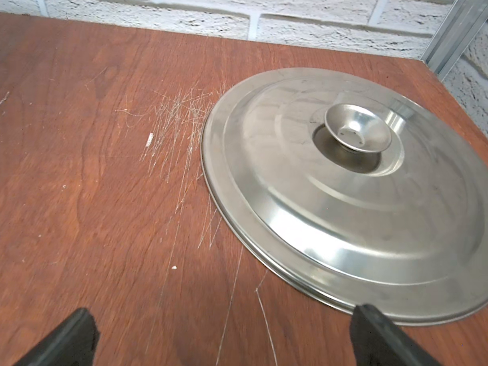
the lid forward separation from the gripper tips along the approach axis	10 centimeters.
lateral move to align with the lid	9 centimeters to the right.
